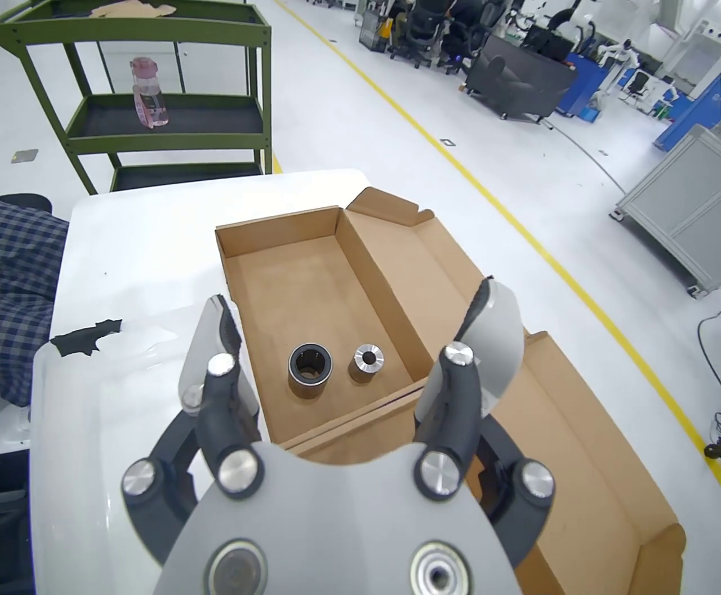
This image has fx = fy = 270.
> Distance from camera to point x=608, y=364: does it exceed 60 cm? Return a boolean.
True
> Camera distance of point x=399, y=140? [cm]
200.1 cm
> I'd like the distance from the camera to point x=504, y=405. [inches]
13.5 in
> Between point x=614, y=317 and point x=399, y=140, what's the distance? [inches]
70.3 in
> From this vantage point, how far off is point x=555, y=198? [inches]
77.0 in
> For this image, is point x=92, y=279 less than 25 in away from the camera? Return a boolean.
True
